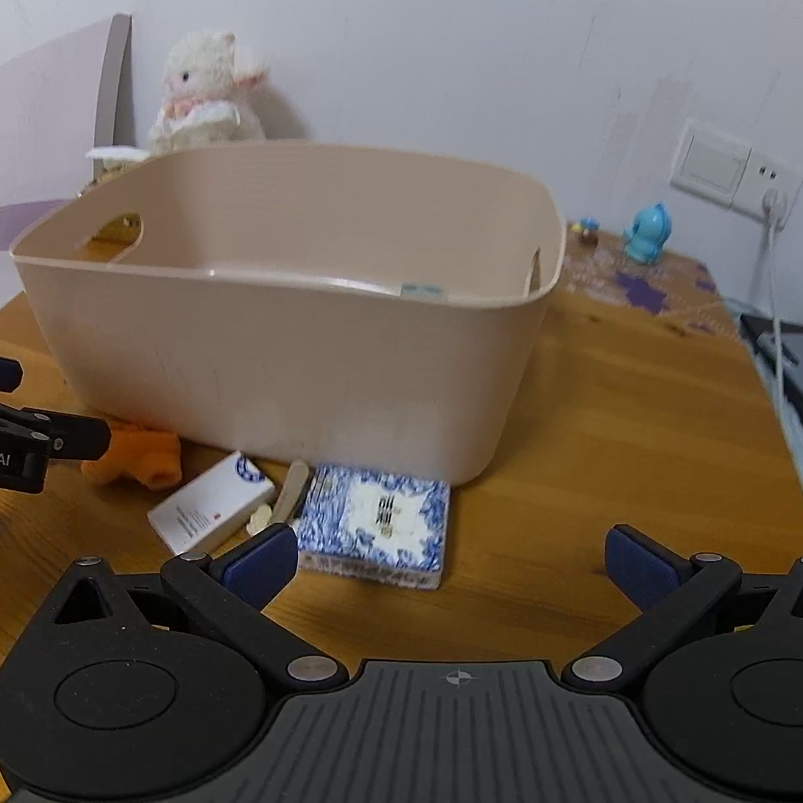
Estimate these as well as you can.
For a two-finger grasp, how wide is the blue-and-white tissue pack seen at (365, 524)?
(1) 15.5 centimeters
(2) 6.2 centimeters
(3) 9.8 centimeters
2
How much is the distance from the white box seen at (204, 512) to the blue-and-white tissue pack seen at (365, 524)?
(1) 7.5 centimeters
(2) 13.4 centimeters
1
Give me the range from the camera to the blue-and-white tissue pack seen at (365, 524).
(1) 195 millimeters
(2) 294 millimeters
1
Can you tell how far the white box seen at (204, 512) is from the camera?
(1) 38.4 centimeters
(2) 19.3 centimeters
2
